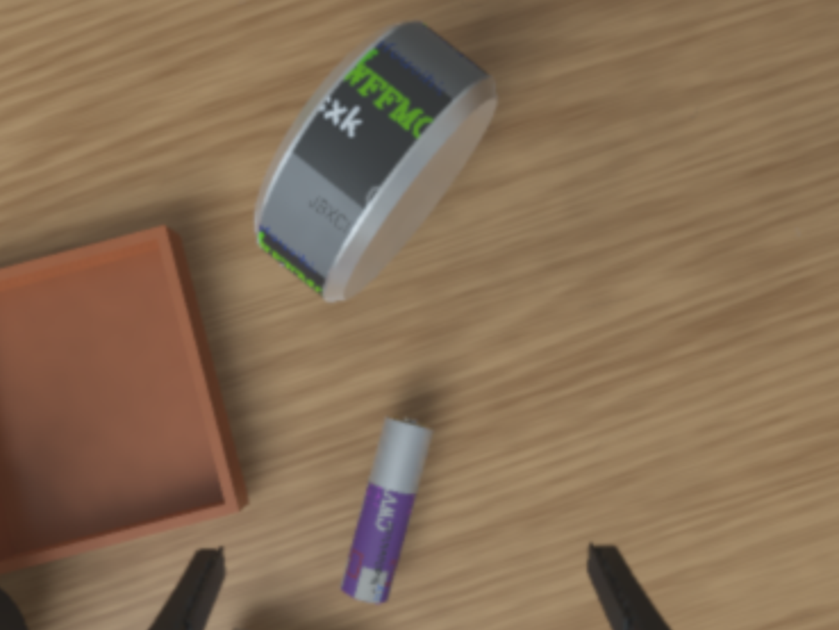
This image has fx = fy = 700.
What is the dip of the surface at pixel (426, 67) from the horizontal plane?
About 32 degrees.
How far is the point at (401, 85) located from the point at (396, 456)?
About 4.8 inches.
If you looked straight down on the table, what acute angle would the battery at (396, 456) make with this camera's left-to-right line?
About 75 degrees.
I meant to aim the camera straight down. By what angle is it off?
About 5 degrees.
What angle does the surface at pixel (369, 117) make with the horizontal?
About 2 degrees.
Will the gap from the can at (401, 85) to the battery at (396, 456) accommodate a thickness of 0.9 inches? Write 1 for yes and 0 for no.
1
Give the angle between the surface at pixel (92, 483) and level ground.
About 0 degrees.
